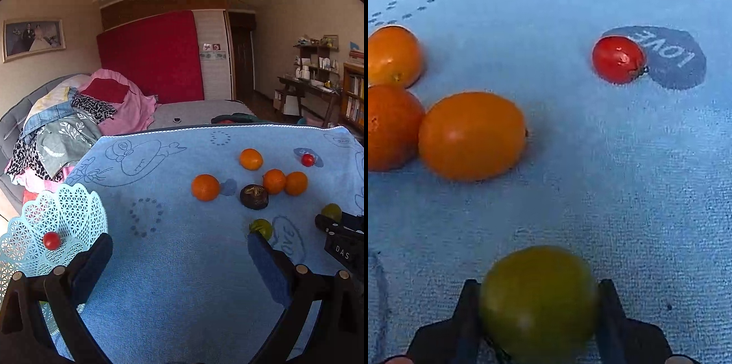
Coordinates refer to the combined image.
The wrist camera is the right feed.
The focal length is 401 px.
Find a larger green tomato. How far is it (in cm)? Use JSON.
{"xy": [539, 304], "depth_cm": 9.7}
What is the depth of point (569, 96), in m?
0.197
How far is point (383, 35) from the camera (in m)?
0.195
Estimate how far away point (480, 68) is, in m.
0.219
